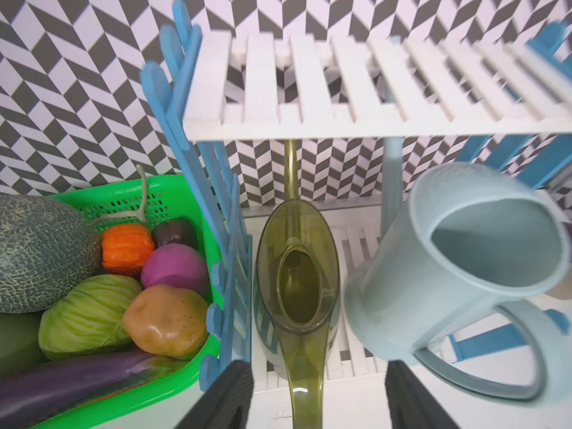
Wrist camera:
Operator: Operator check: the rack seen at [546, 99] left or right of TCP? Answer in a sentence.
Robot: To line up with the rack seen at [546, 99], the gripper must shift right.
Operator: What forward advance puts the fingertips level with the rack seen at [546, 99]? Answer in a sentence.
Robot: Along the gripper's pointing direction, the rack seen at [546, 99] lies ahead of the fingertips by 8.5 cm.
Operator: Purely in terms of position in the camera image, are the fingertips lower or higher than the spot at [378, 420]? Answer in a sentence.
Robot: The fingertips are higher in the camera image.
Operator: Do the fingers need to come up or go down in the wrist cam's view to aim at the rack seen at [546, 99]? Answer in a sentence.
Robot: For the fingers to point right at the rack seen at [546, 99], the wrist-cam view says move up.
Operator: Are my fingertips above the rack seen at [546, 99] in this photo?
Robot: No.
